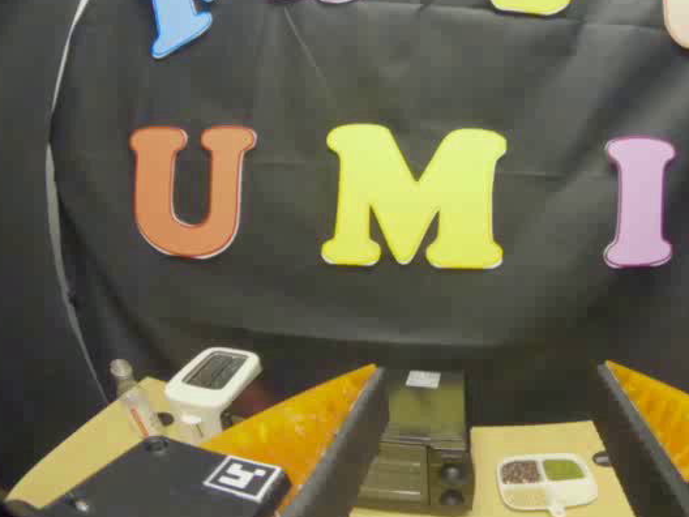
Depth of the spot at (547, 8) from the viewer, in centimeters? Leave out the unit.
64.8
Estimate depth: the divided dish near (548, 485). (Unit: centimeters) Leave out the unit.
54.5
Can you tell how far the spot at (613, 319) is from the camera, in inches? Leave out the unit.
29.1
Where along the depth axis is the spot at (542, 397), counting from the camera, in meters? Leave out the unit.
0.798
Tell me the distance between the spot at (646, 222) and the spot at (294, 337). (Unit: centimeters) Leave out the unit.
77.8
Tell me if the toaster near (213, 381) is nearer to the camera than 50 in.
yep
